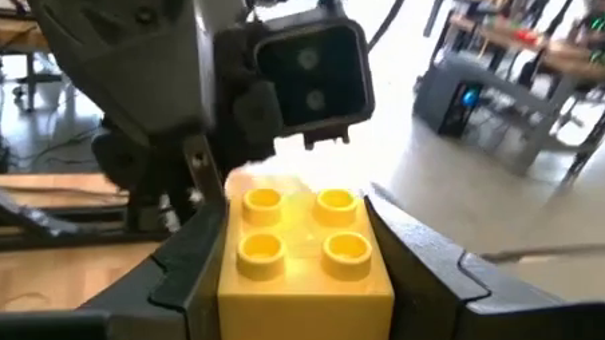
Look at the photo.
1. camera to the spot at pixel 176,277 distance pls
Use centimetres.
6.6
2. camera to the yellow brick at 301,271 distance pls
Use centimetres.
8.4
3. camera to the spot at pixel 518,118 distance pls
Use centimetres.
354.7
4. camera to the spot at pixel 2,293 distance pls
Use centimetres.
50.9
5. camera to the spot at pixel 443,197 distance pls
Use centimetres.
289.8
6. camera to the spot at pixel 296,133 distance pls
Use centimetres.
19.1
